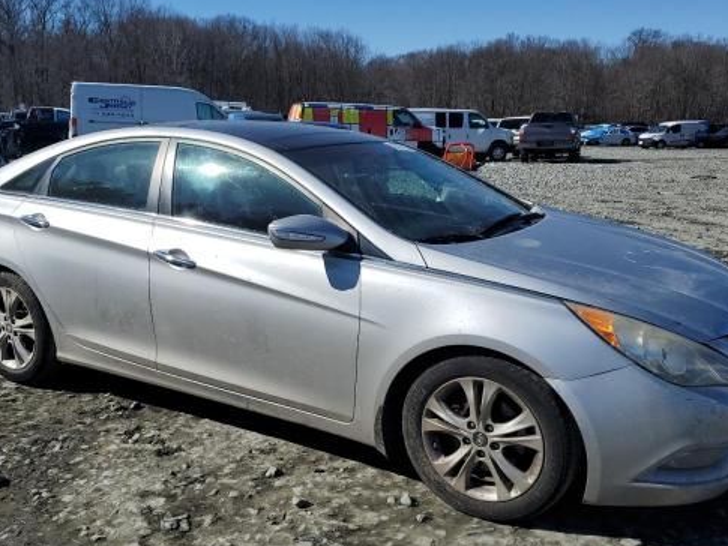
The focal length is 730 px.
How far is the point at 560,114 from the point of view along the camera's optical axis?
30.1 m

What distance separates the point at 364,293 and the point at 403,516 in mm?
936

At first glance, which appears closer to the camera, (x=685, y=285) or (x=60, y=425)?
(x=685, y=285)

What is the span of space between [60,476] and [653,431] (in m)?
2.54

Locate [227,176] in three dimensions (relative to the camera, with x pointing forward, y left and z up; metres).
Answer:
(3.60, 0.67, 0.47)

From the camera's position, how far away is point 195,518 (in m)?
2.98

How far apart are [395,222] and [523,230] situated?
2.41 feet

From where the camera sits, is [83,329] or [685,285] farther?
[83,329]

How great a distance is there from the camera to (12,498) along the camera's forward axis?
10.2 ft

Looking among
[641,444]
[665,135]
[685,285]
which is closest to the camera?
[641,444]

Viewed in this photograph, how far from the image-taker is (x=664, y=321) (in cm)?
277

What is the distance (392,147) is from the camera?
4188 mm

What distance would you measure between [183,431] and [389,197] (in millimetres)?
1602

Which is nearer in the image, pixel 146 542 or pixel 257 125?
pixel 146 542

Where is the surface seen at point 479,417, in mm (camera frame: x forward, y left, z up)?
(2876, -454, -570)

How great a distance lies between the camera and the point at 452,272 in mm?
2980

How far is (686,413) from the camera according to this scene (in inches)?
103

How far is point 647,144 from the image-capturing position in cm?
4977

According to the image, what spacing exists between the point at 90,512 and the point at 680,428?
2.34 metres

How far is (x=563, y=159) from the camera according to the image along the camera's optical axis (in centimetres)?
3234

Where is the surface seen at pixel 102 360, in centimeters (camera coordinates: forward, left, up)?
(389, 140, -47)

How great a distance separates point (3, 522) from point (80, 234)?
60.9 inches

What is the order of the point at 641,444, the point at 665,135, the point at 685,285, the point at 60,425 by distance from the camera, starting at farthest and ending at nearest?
the point at 665,135 → the point at 60,425 → the point at 685,285 → the point at 641,444
